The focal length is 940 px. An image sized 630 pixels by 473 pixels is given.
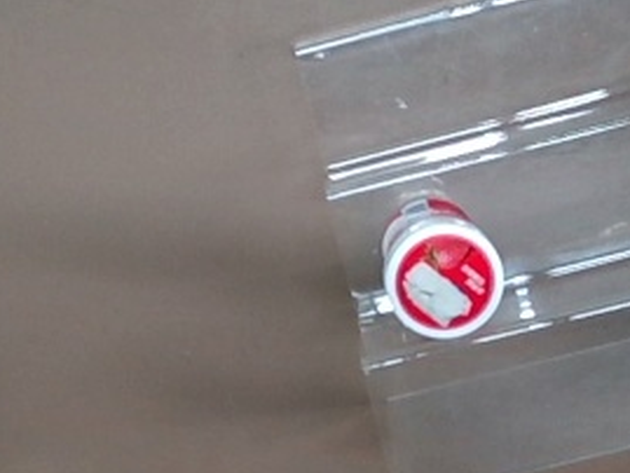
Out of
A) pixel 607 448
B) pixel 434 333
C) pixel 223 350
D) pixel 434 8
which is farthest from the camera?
pixel 223 350

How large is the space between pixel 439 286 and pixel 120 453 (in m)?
0.30

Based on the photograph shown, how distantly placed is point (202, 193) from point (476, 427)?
0.708 ft

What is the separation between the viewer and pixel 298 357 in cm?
58.9

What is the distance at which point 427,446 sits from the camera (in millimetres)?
514

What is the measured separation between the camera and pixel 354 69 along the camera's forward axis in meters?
0.55

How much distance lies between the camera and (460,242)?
0.39 meters

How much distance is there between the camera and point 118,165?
574mm

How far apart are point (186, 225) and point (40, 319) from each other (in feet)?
0.37

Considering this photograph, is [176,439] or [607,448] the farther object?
[176,439]

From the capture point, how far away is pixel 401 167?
0.56m

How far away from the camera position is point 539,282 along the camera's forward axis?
569 millimetres

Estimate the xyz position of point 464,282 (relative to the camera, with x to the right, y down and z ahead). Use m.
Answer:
(0.064, 0.020, 0.395)

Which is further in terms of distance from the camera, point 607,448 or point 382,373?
point 382,373

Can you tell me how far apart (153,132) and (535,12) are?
23.6 cm

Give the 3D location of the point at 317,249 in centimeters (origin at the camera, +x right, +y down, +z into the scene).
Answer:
(0.2, 0.8, 57.6)

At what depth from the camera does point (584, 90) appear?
54.9 cm

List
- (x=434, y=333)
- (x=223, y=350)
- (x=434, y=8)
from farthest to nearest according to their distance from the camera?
1. (x=223, y=350)
2. (x=434, y=8)
3. (x=434, y=333)

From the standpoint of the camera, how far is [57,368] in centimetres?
60.0

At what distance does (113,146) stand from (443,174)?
20.0 centimetres

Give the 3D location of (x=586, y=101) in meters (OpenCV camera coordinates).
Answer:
(0.162, -0.080, 0.550)

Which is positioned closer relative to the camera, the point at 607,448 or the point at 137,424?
the point at 607,448

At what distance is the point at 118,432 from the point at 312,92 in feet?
0.83
